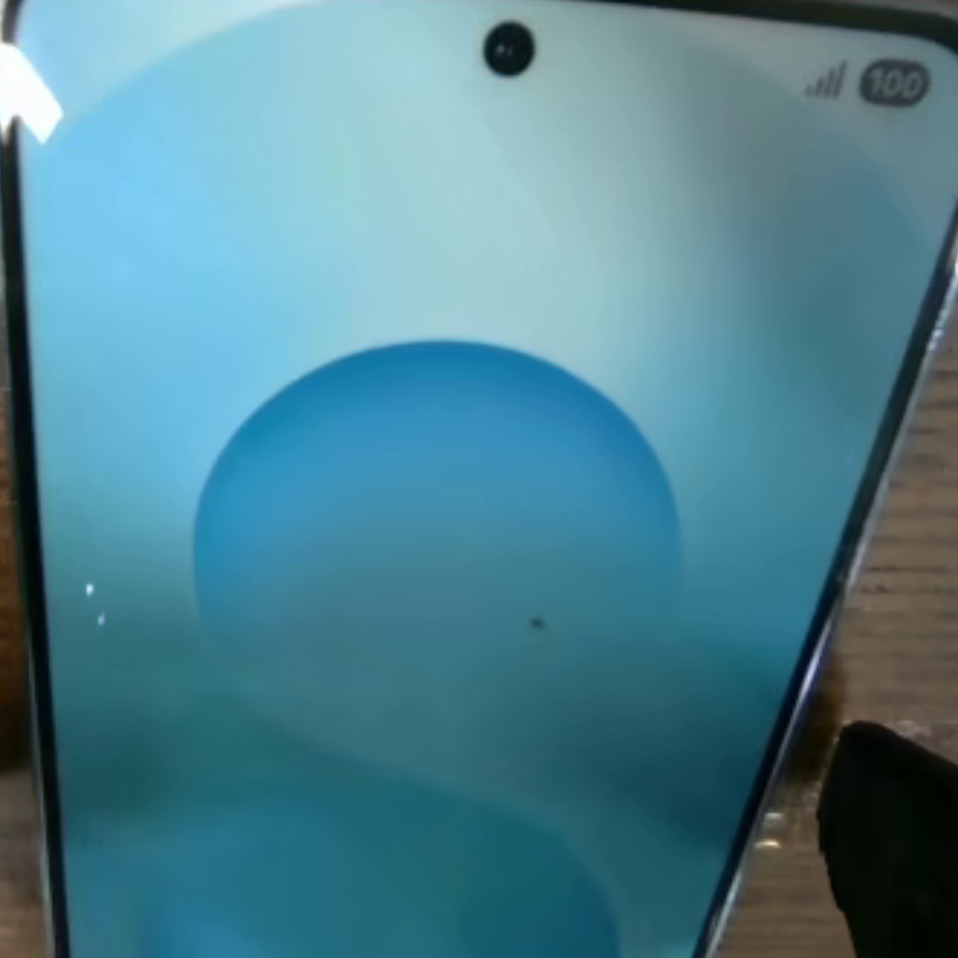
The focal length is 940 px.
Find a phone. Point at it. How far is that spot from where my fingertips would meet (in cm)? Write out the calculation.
Where the fingertips would meet: at (371, 773), depth ≈ 9.5 cm
Phone: at (484, 235), depth ≈ 6.8 cm
Ahead = object depth − fingertip depth = 6.8 − 9.5 = -2.7 cm
Right of the fingertips ≈ 0.9 cm
Down from the fingertips ≈ -4.9 cm
Distance = √(ahead² + right² + down²) = √((-2.7)² + 0.9² + (-4.9)²) = 5.7 cm
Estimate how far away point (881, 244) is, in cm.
6.9
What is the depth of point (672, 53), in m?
0.064
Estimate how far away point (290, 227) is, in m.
0.068
